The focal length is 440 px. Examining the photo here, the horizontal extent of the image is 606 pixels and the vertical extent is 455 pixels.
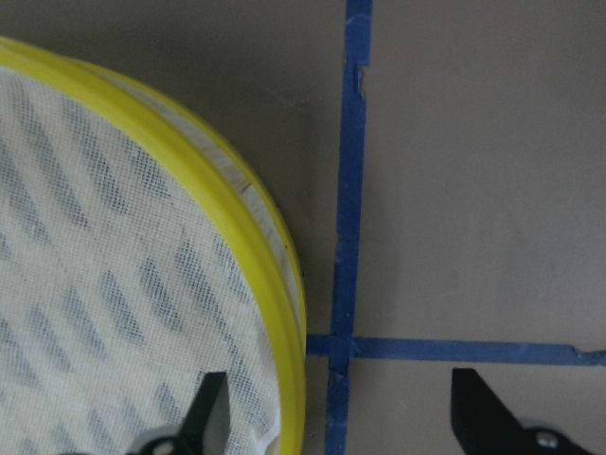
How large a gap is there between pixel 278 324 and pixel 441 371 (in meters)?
0.105

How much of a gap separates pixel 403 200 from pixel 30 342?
15.7 centimetres

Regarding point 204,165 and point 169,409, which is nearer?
point 204,165

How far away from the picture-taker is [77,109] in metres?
0.148

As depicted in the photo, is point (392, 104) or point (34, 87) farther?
point (392, 104)

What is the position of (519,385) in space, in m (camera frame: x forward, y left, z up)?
(0.199, -0.097, -0.071)

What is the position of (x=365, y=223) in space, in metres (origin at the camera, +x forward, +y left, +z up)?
(0.184, -0.025, 0.002)

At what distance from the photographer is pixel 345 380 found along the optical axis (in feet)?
0.651

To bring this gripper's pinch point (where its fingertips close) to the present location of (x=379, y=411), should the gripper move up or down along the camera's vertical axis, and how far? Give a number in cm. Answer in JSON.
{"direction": "down", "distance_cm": 2.7}

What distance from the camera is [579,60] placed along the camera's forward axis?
0.559 feet

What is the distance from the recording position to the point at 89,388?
0.172 meters

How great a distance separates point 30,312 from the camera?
16.7 cm

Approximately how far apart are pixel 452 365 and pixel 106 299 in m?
0.148

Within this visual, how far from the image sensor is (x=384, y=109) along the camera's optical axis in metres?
0.175

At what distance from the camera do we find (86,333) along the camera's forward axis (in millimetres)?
168

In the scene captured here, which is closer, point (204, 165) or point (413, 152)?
point (204, 165)

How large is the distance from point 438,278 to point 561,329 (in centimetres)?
6.0

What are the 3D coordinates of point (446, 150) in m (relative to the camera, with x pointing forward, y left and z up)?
(0.178, -0.057, 0.031)

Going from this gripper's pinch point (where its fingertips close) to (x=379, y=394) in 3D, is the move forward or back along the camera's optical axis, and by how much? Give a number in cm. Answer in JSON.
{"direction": "forward", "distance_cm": 4.0}

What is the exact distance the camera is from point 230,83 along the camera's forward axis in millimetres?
173

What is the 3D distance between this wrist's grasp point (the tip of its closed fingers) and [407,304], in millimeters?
51

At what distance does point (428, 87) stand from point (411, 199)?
0.146 ft

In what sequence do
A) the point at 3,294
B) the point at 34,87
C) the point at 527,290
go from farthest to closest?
the point at 527,290, the point at 3,294, the point at 34,87

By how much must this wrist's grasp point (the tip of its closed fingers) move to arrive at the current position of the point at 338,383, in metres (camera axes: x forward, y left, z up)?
(0.039, -0.003, -0.013)

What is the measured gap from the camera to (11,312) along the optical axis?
16.7 cm

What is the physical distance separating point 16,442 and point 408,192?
19.0 centimetres

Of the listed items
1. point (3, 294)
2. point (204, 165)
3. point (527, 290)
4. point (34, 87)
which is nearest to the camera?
point (204, 165)
